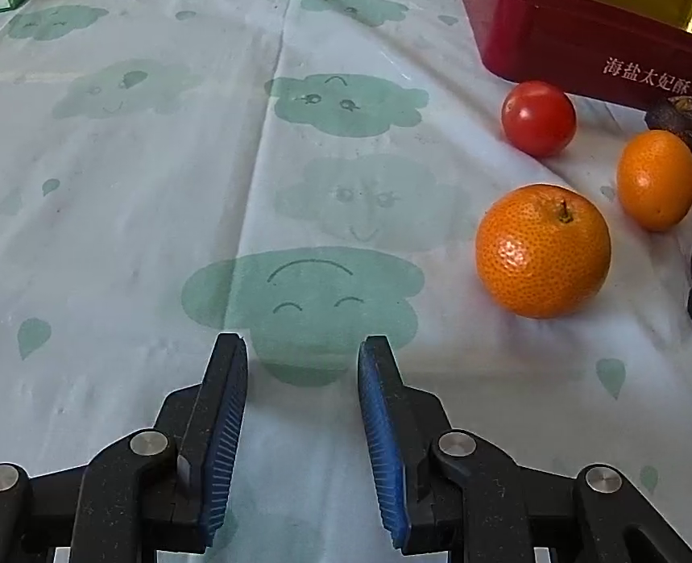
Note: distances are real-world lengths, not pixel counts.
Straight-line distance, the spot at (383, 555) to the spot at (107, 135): 7 in.
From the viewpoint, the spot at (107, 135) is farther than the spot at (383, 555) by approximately 3 in.
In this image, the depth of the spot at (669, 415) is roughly 5 in.
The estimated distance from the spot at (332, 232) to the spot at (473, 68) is 5 in.
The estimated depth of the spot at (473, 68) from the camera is 9 in.
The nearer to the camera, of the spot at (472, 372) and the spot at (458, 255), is the spot at (472, 372).
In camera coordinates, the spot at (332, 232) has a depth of 6 in.
